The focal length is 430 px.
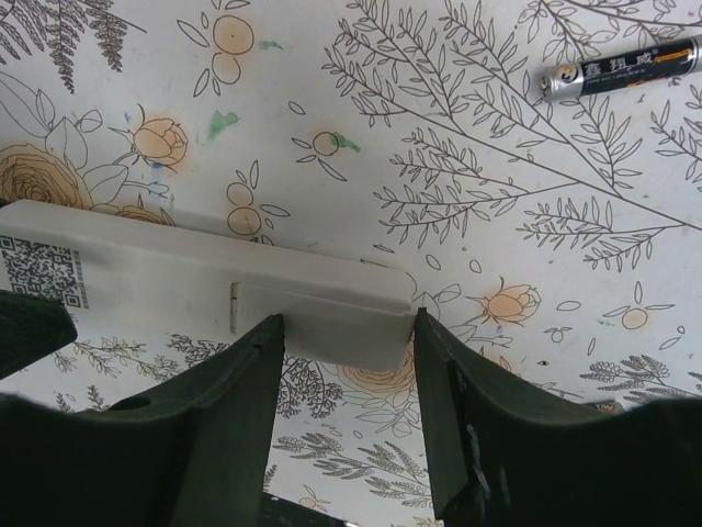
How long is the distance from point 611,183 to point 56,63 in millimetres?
187

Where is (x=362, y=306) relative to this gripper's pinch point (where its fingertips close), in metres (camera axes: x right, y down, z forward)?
(0.005, -0.006, -0.006)

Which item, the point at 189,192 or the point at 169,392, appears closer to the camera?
the point at 169,392

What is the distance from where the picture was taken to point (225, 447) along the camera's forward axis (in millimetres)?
80

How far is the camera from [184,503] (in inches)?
2.56

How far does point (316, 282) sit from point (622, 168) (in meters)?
0.107

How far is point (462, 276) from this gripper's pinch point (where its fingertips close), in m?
0.047

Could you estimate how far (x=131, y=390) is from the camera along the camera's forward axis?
0.660 feet

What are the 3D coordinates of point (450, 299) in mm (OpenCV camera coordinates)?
(38, 12, 165)

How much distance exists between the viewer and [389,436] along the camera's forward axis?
19.9 cm

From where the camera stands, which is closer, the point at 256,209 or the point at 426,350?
the point at 426,350

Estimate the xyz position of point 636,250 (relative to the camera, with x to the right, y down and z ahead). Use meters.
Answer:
(0.101, -0.006, 0.151)

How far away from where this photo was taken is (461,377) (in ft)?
0.297

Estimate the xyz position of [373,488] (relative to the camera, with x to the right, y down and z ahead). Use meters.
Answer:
(0.011, 0.111, 0.216)

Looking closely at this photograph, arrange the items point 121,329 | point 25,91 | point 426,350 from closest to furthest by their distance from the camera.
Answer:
1. point 426,350
2. point 25,91
3. point 121,329

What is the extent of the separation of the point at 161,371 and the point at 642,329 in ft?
0.661

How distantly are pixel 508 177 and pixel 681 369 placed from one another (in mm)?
109

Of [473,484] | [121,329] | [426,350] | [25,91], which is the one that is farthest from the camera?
[121,329]

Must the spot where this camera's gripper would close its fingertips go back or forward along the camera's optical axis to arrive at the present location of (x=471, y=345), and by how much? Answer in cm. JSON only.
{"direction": "forward", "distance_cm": 2.4}

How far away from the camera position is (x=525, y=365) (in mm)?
175

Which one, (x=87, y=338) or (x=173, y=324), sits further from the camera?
(x=87, y=338)

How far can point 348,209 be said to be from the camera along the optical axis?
15.3 centimetres

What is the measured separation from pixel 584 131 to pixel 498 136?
2.6 cm

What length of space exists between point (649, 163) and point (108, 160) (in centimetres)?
18.4

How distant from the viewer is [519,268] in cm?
15.7

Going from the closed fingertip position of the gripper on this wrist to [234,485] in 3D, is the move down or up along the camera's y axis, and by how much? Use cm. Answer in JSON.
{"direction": "down", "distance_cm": 2.4}

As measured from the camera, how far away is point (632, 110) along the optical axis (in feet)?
0.431
